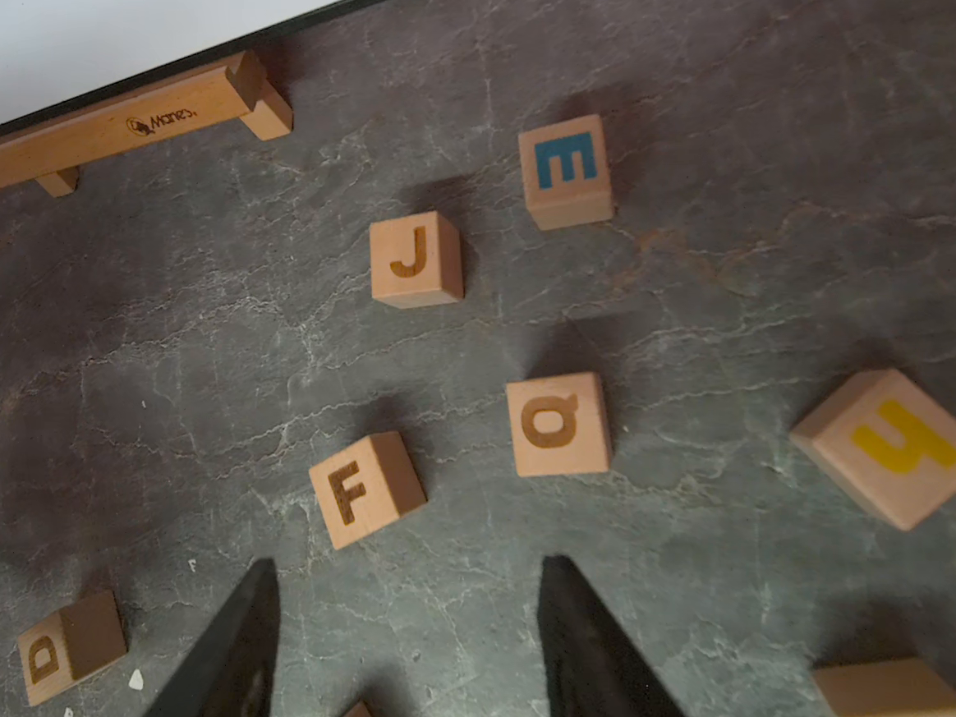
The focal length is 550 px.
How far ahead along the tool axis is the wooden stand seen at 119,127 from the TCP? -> 19 centimetres
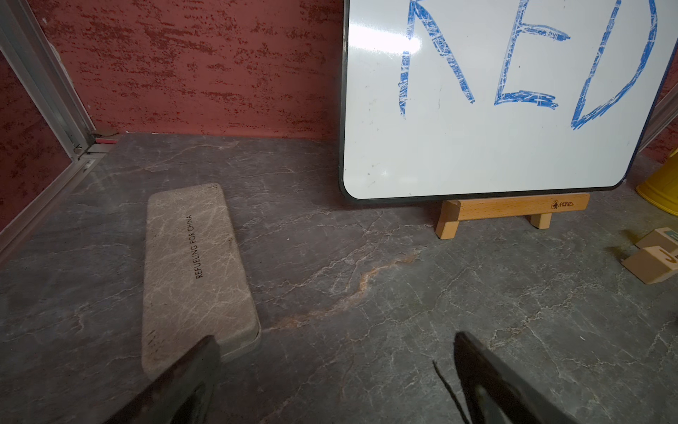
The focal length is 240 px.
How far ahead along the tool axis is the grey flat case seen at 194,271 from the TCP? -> 8 centimetres
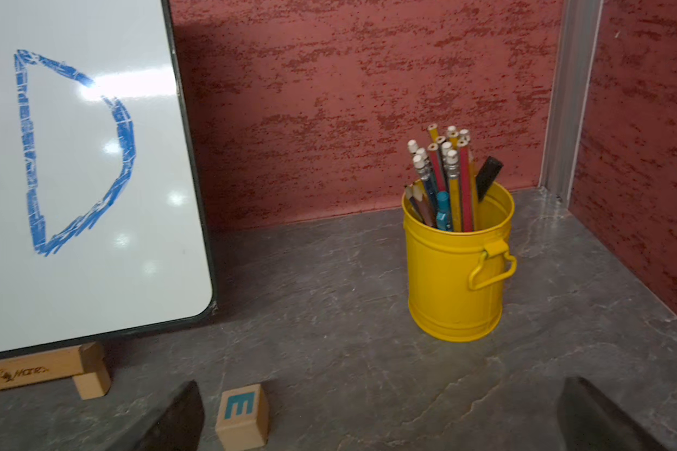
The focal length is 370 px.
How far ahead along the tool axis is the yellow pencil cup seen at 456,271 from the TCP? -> 17 centimetres
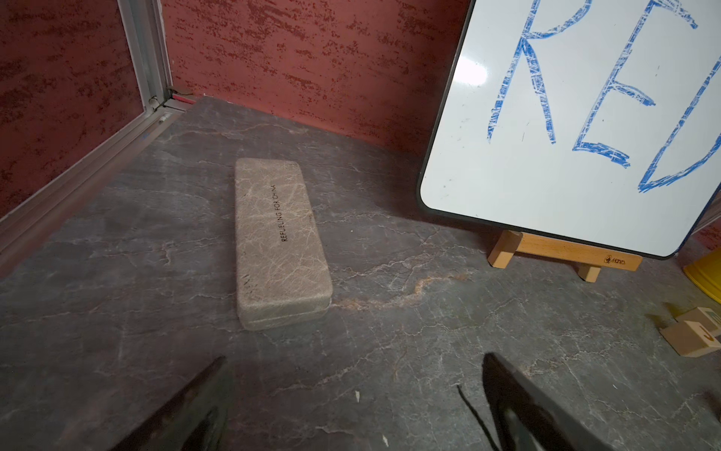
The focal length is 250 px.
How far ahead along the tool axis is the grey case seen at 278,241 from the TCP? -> 11 centimetres
